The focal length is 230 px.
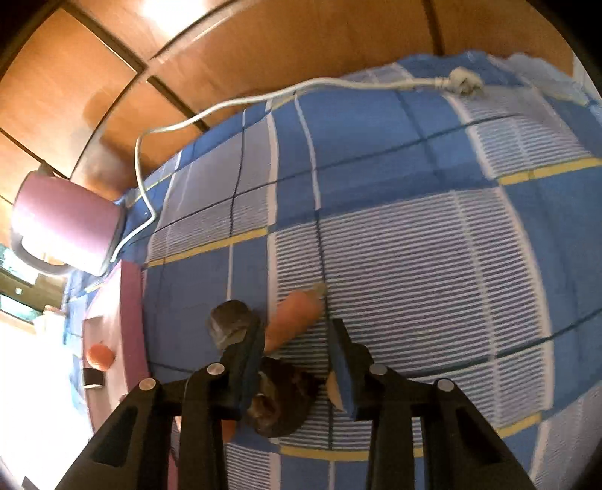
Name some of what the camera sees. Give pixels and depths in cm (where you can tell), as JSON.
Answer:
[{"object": "plug", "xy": [462, 84]}, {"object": "carrot", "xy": [294, 320], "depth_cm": 13.0}, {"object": "dark fruit", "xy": [278, 403], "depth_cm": 9.9}]

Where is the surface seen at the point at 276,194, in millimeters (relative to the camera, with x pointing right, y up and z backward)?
(-16, 55, -180)

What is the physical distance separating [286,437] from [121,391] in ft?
0.708

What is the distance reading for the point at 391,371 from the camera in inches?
2.79

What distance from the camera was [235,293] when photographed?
16.4 cm

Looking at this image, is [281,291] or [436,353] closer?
[436,353]

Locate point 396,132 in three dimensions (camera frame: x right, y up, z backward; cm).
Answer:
(7.6, 10.0, -14.4)

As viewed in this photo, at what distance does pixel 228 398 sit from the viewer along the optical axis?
0.202ft

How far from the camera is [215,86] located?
0.240 m

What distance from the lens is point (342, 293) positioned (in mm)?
131

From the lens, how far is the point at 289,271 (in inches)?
5.97

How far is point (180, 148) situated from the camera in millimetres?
330

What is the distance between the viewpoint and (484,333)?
0.285 ft

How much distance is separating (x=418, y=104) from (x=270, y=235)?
0.509 ft

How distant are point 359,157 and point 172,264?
7.75 inches

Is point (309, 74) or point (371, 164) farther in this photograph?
point (309, 74)

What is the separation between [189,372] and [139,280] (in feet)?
0.443

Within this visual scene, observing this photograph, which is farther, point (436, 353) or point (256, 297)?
point (256, 297)
